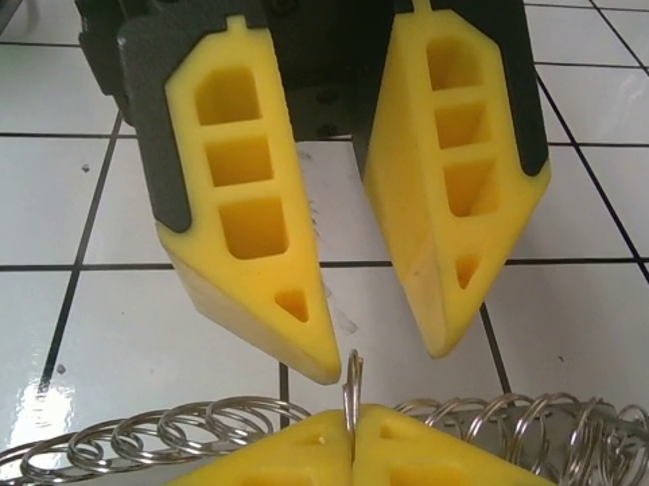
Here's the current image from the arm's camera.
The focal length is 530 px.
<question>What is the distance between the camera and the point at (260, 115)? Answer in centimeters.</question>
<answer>About 9.7 cm.</answer>
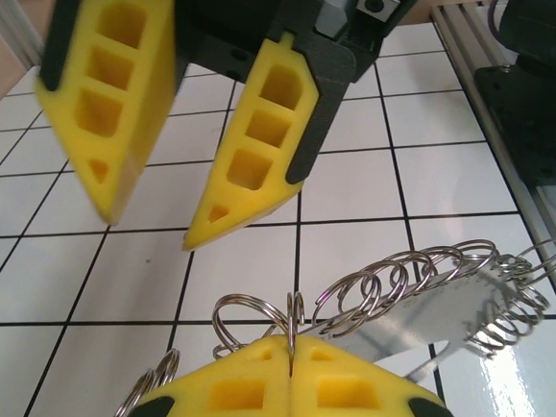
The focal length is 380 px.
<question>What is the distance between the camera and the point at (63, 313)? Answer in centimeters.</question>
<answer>About 33.7 cm.</answer>
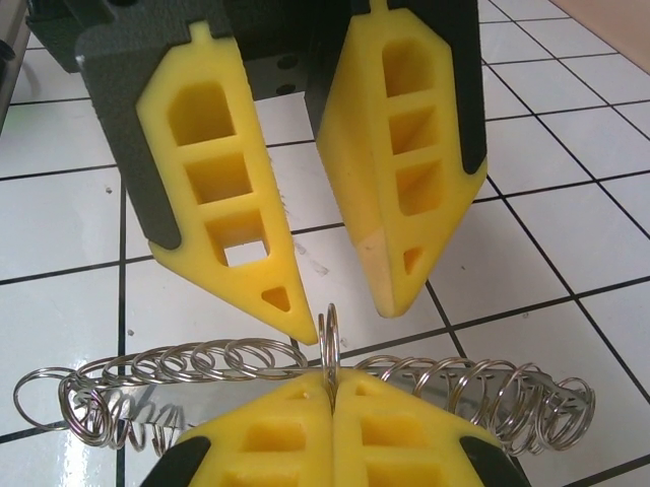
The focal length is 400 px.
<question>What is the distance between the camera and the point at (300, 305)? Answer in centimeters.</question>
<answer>About 8.6 cm.</answer>
